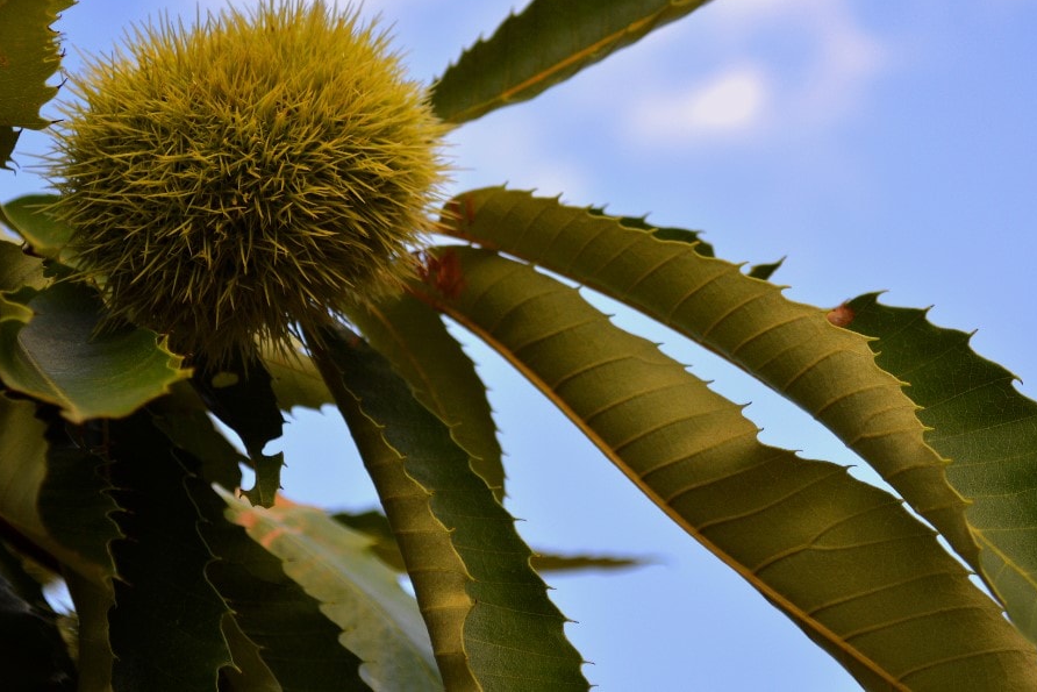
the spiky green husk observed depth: 12.2 in
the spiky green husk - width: 2.5 in
